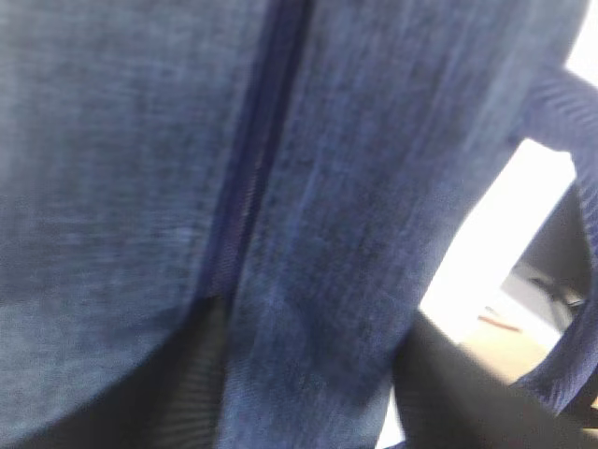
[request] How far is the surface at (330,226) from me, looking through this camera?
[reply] 109 mm or so.
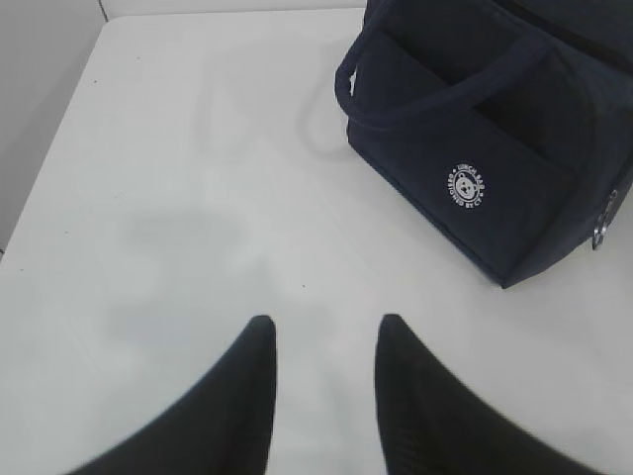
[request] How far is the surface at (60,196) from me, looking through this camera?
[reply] 473 mm or so.
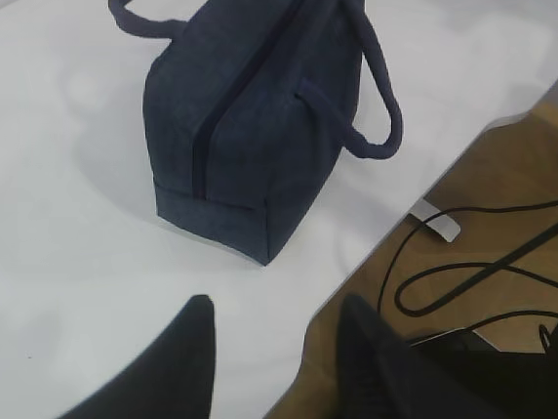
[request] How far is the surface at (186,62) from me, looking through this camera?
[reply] 327 mm or so.
